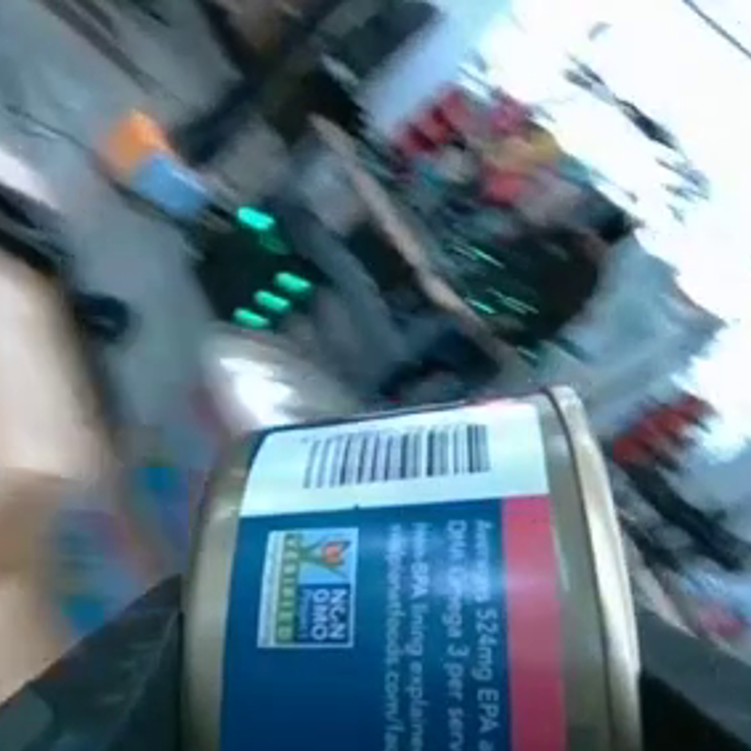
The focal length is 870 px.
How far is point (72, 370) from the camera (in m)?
0.736
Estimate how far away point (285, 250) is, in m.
3.769
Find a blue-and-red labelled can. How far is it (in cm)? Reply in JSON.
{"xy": [412, 696], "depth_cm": 8.0}
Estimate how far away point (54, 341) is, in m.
0.742
